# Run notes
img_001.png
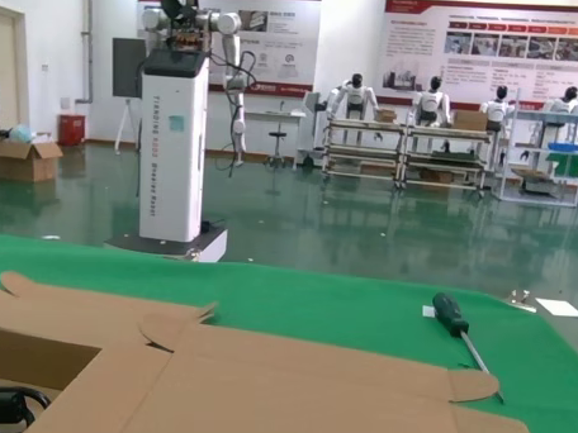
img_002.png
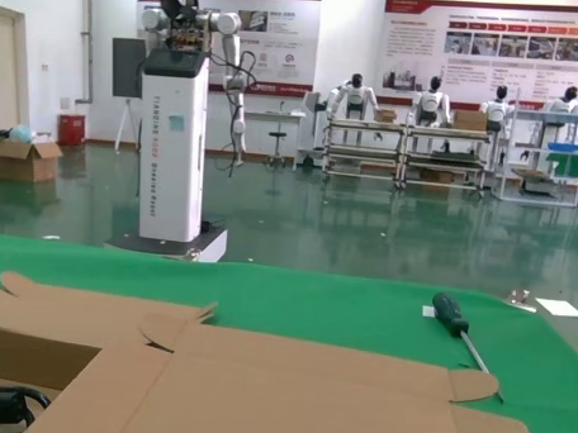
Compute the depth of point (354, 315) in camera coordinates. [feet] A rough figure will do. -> 2ft
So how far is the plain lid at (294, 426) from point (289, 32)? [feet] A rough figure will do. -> 21ft
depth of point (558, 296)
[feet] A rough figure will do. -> 10ft
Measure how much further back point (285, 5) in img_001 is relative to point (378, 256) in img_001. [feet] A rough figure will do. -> 9ft
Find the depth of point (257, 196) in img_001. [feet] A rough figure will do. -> 17ft
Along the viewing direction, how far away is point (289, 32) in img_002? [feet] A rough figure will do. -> 21ft
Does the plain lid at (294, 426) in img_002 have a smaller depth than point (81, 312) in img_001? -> Yes
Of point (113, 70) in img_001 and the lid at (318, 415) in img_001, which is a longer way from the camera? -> Point (113, 70) in img_001
